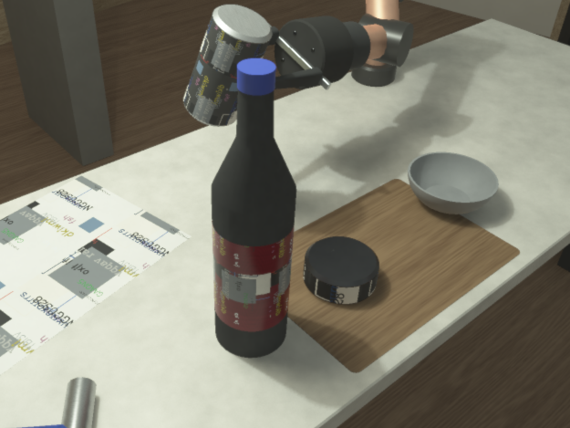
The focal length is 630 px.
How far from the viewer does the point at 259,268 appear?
22.43 inches

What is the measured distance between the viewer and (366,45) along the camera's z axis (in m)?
0.83

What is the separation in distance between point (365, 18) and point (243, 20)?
286 mm

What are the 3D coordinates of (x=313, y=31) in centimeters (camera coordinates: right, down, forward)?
(3.3, -21.7, 75.6)

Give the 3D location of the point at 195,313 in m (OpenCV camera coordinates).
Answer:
(-0.098, 0.109, 0.689)

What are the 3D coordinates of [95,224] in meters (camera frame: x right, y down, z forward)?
(-0.242, 0.014, 0.799)

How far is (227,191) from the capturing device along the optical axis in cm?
53.3

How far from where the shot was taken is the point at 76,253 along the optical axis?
2.479 feet

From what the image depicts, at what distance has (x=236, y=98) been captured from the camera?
2.295ft

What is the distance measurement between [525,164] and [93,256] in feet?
2.09

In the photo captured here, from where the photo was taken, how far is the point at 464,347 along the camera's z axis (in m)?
1.56

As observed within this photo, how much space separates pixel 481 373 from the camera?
4.923 ft

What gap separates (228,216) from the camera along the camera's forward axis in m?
0.54

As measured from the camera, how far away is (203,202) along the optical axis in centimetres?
84.9

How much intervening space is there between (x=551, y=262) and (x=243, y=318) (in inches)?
57.45
